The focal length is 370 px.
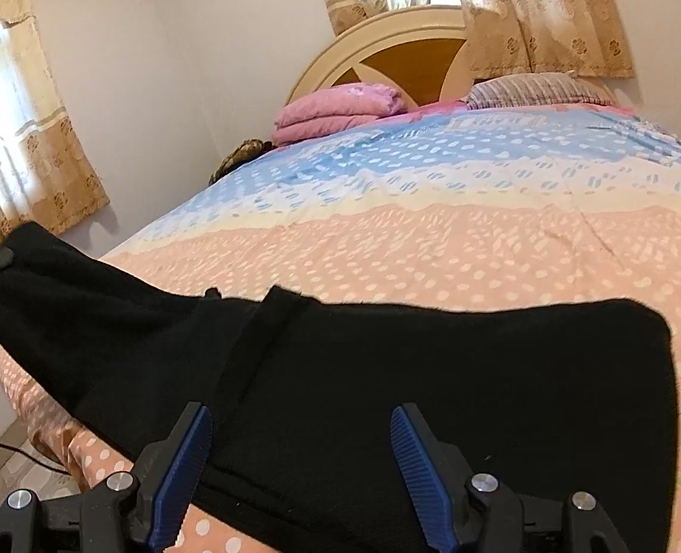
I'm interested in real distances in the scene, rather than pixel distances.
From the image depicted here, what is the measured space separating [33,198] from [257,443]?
180.5 cm

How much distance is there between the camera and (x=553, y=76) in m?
1.23

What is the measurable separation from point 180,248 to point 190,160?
1.81 meters

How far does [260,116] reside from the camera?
213.2cm

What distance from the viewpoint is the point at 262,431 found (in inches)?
6.74

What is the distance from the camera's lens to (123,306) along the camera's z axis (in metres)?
0.27

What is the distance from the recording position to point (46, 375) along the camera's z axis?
0.22 m

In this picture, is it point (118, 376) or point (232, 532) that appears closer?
point (232, 532)

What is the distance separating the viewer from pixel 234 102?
2140 millimetres

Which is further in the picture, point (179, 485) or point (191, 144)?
point (191, 144)

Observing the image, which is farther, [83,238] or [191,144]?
[191,144]

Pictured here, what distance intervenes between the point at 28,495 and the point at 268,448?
12.5 centimetres

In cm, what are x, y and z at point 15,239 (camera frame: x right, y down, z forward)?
(-31.5, -4.8, 25.0)

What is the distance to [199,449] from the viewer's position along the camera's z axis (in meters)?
0.09

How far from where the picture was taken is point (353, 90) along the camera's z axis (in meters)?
1.50

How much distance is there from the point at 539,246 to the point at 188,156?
7.547 ft

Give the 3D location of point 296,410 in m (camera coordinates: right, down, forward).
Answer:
(-0.022, 0.068, 0.176)

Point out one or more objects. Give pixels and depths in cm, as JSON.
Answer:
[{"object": "folded pink quilt", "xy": [337, 111], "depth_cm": 149.5}, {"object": "headboard", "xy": [408, 40], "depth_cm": 154.8}, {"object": "dotted bedspread", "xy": [473, 250], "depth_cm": 30.8}, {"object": "striped pillow", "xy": [532, 90], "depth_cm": 121.4}]
